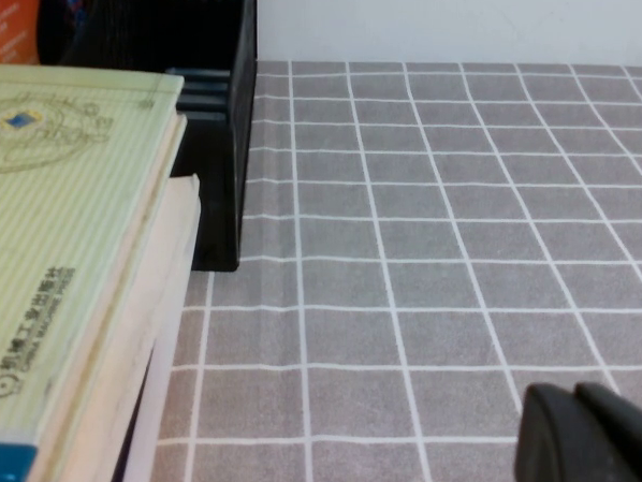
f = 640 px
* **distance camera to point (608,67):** 60 centimeters
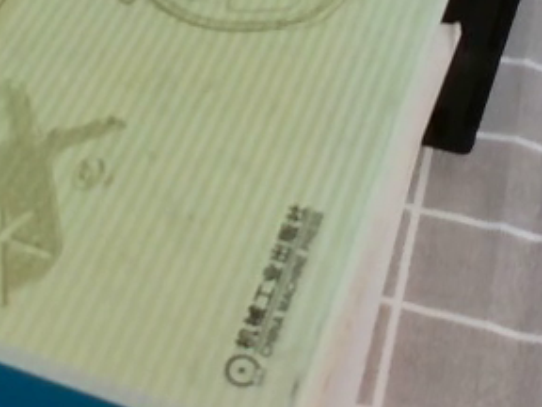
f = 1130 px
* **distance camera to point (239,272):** 22 centimeters
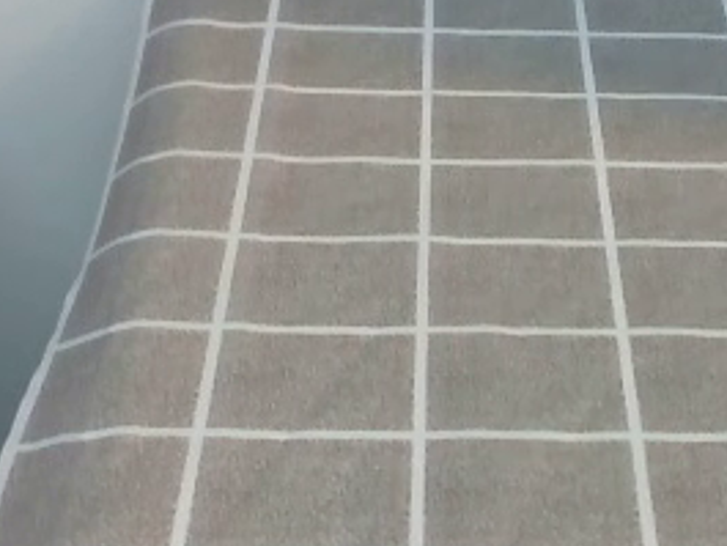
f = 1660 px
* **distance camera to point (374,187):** 47 centimeters
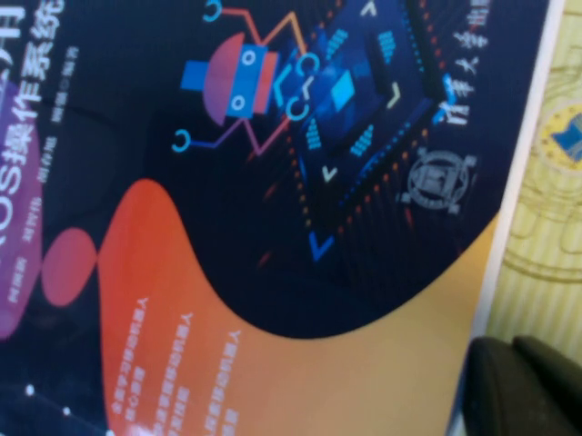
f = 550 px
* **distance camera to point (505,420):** 8 centimeters
